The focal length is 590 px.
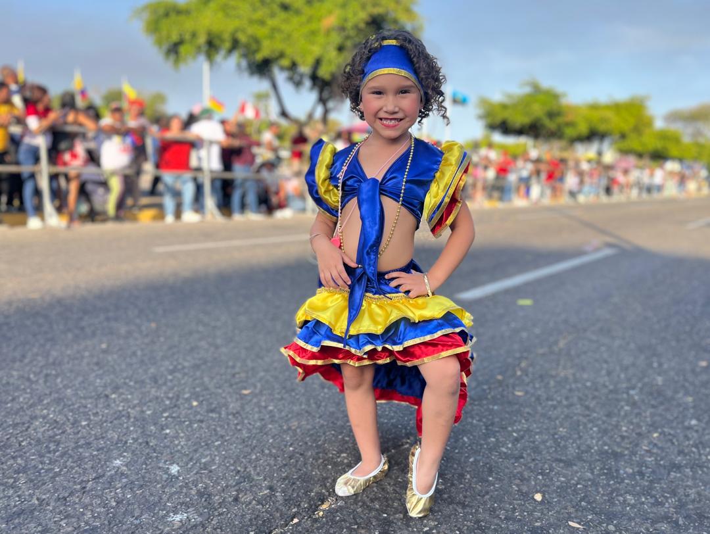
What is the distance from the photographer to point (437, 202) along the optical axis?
186 cm

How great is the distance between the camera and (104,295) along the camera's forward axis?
4.67 m

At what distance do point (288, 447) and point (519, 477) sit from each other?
87 centimetres

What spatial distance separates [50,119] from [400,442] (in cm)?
790

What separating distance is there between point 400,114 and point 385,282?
53cm

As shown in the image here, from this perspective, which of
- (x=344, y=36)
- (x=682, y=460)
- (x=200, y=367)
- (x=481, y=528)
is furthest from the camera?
(x=344, y=36)

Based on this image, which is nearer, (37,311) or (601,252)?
(37,311)

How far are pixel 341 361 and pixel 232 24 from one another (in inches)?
778

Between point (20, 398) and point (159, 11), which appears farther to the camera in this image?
point (159, 11)

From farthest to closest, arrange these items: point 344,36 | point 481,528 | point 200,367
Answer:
1. point 344,36
2. point 200,367
3. point 481,528

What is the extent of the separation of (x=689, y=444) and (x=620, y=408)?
38 centimetres

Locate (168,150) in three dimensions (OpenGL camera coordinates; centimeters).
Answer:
(-320, 201, -1021)

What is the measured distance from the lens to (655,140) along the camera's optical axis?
172 feet

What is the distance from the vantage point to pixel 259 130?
41219mm

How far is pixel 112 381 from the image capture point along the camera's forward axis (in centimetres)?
291

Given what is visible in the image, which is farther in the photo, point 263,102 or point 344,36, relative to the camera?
point 263,102

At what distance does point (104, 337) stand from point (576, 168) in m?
27.4

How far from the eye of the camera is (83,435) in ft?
7.65

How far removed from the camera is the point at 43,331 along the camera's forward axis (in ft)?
12.1

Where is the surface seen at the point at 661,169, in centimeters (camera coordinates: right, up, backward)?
(1970, 628, -3825)

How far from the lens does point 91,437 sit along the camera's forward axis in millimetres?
2318

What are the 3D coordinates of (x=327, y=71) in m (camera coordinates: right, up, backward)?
(-0.90, 6.44, -19.56)

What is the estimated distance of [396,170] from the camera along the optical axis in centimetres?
191
